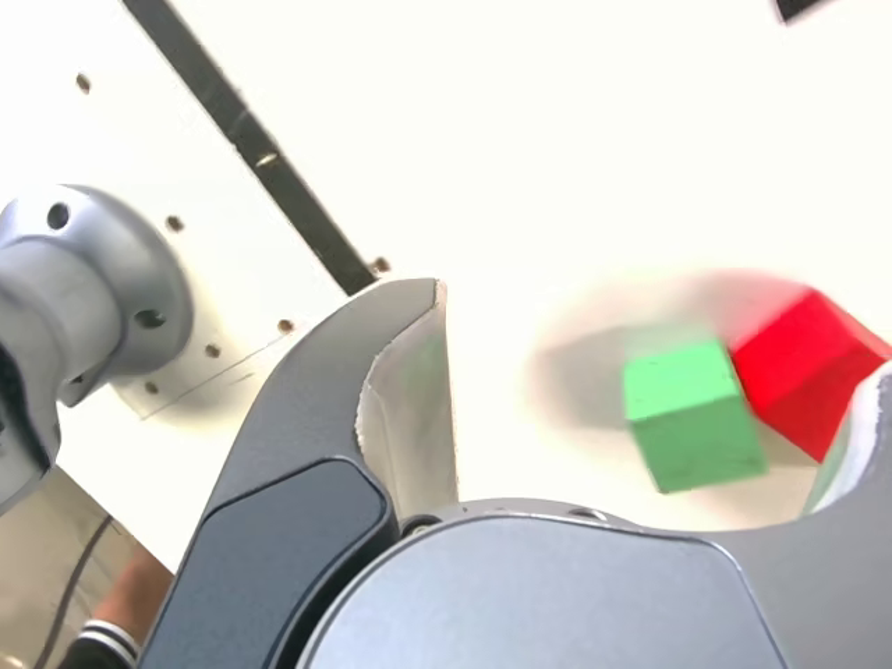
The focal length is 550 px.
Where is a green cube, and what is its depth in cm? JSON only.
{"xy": [691, 424], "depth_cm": 20.0}
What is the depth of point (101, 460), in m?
0.363
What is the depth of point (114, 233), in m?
0.249
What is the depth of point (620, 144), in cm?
19.3
